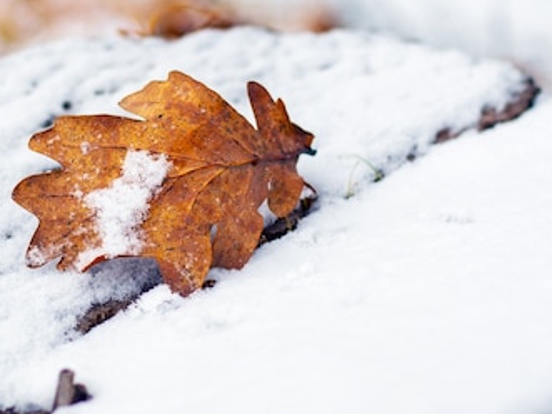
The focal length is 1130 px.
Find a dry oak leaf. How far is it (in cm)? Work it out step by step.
Pixel: (165, 182)
Edge pixels: (22, 206), (312, 149)
Size in the image = √((312 - 22)² + (206 - 149)²) = 296 px
True size ≈ 9.5 cm
Distance = focal length · true size / size in the image = 1130 · 9.5 / 296 = 36.3 cm
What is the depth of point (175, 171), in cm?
36.0
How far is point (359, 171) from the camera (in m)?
0.40
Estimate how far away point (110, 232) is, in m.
0.35
